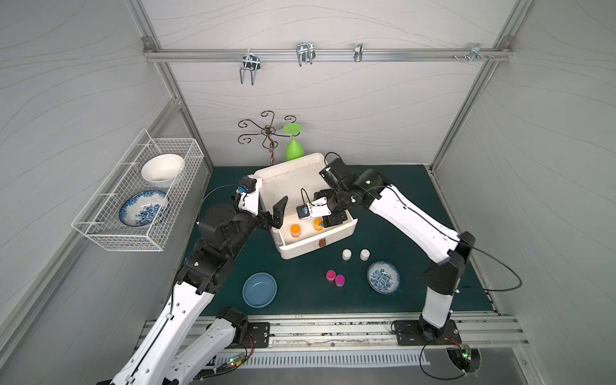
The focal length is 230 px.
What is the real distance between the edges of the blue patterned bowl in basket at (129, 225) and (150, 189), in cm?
10.6
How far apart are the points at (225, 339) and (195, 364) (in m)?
0.10
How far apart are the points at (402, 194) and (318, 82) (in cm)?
63.4
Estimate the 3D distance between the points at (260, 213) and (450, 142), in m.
1.01
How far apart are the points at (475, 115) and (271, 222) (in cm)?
95.5
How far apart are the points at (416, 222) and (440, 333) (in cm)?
38.4
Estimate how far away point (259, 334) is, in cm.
74.3
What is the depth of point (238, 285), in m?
0.81
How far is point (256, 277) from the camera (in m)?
0.84
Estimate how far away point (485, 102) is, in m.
0.92
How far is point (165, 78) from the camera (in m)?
0.87
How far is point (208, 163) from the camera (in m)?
1.20
